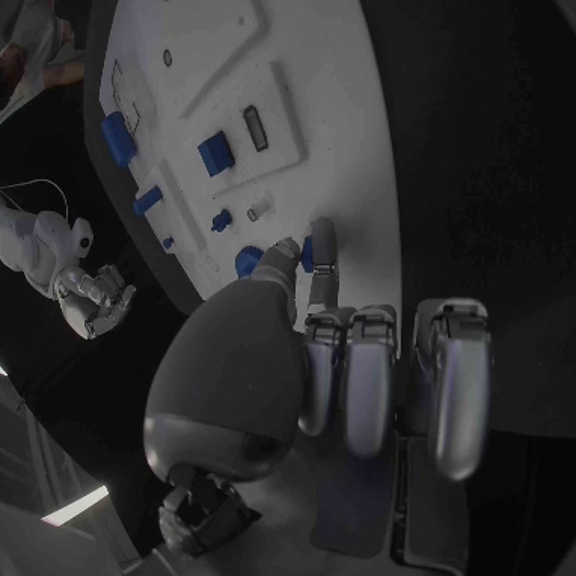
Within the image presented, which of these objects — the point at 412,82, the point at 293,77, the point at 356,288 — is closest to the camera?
the point at 412,82

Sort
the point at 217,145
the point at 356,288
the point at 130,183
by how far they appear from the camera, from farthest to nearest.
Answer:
the point at 130,183, the point at 356,288, the point at 217,145

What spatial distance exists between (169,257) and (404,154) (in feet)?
1.437

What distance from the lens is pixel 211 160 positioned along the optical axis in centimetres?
12.8

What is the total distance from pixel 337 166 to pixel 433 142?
2.22 inches

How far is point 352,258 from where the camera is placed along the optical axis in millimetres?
146

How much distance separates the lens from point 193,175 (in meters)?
0.190

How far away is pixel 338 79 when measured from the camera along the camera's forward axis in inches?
3.22

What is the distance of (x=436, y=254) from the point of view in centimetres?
11.1

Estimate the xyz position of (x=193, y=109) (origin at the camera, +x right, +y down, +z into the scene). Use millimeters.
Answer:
(-80, -120, 137)

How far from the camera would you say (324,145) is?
0.108 meters

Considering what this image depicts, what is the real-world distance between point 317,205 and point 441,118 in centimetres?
8.9

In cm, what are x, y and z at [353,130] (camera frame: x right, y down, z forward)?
(3.5, -6.8, 9.4)

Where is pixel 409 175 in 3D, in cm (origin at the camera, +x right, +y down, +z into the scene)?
(6.8, -5.1, 9.6)

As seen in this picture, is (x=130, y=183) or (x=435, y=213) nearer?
(x=435, y=213)

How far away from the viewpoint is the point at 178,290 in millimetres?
495

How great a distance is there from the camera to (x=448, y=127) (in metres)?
0.070

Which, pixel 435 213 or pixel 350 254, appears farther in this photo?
pixel 350 254

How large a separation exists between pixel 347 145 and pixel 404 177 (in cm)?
3.6

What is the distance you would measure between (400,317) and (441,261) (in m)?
0.050

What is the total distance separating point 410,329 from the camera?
155 millimetres

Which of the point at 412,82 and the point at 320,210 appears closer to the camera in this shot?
the point at 412,82

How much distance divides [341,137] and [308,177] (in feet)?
0.106
